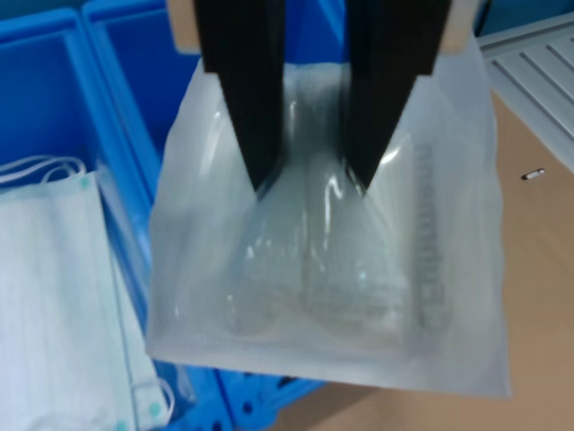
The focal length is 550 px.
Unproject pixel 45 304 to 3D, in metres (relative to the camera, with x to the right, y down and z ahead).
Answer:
(-0.149, 0.055, 0.342)

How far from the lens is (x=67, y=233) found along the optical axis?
37.0 centimetres

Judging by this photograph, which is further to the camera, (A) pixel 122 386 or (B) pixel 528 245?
(B) pixel 528 245

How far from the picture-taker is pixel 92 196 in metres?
0.385

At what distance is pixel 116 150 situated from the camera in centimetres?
28.1

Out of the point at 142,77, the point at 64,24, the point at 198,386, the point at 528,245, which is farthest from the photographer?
the point at 528,245

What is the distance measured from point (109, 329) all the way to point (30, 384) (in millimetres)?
52

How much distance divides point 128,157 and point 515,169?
362mm

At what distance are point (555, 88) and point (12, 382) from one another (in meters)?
0.554

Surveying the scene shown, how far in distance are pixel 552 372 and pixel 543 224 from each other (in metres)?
0.131

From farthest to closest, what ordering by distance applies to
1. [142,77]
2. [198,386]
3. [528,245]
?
1. [528,245]
2. [142,77]
3. [198,386]

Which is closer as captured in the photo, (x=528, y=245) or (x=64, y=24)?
(x=64, y=24)

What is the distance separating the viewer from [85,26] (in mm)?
302

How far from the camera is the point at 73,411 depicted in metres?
0.311

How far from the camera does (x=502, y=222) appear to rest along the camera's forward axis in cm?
46.6

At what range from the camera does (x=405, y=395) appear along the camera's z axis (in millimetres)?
369

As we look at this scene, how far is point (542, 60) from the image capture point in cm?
60.6

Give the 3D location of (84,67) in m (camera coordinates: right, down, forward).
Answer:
(-0.108, -0.077, 0.295)

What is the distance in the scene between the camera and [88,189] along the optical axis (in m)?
0.386

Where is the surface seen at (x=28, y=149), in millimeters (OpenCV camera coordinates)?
(-171, -42, 366)

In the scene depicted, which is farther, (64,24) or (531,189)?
(531,189)
